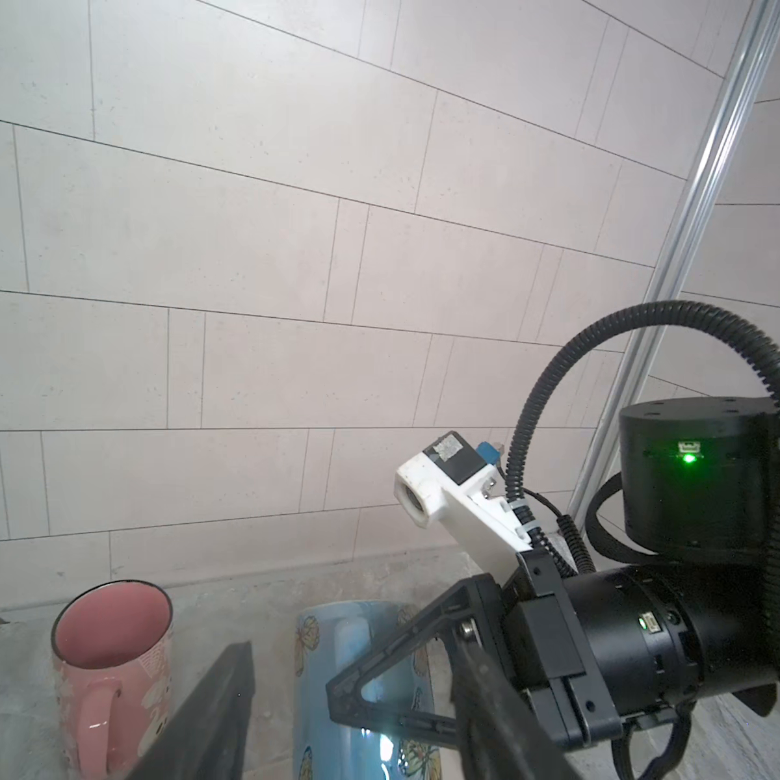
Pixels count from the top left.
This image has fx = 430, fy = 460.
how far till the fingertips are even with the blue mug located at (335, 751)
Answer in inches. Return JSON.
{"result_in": 2.1}
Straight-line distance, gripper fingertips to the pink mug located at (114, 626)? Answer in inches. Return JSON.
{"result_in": 15.3}
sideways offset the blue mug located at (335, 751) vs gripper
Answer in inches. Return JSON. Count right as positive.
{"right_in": -0.2}
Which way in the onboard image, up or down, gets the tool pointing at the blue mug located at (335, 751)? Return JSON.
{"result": "down"}
